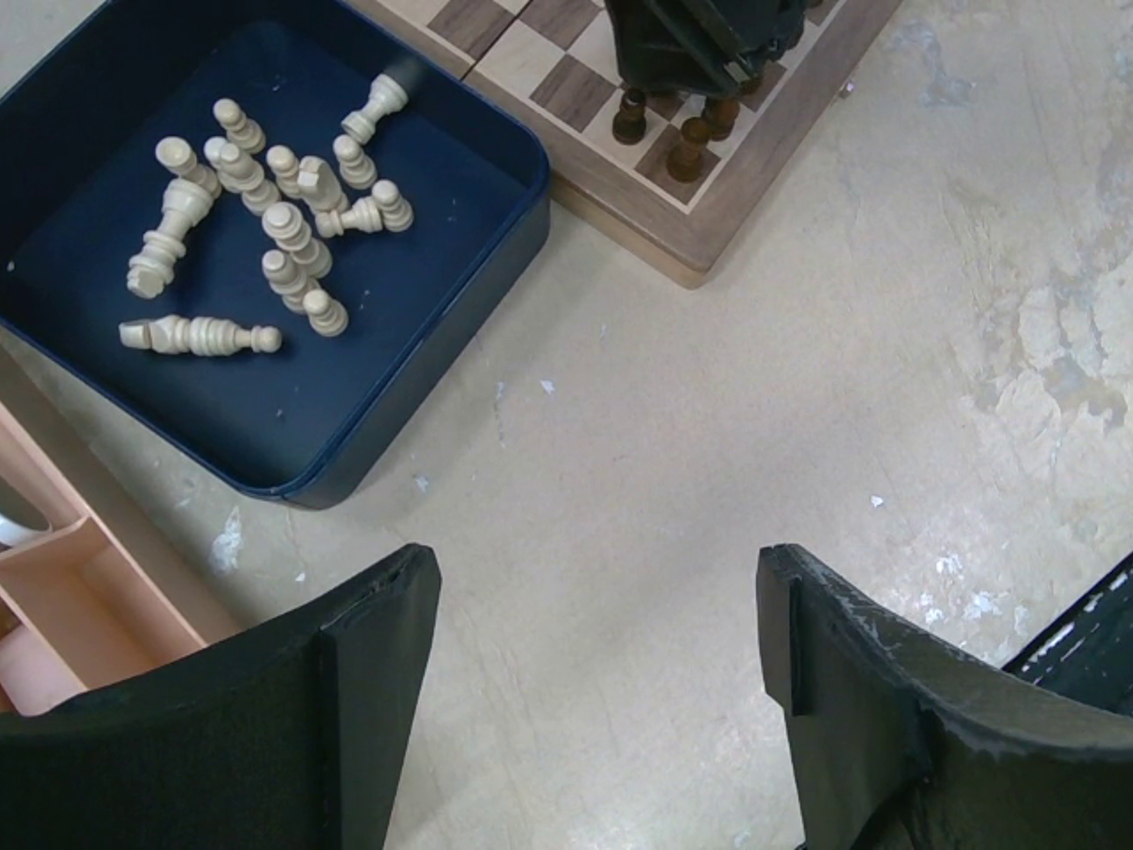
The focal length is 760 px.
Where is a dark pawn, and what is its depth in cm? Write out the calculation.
Position in the image: (684, 160)
Edge pixels: (679, 181), (697, 118)
Size in pixels = sqrt((697 - 679)**2 + (181 - 118)**2) = 66 px
True size ~ 3.0 cm
Distance from the camera = focal length * true size / size in pixels = 760 * 3.0 / 66 = 34.5 cm
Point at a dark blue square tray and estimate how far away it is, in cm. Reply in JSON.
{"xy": [27, 213], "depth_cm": 32.6}
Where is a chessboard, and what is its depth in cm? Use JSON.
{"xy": [528, 48], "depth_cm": 35.6}
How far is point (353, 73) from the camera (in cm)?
36.7
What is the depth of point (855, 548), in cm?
35.8
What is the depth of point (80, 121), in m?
0.321
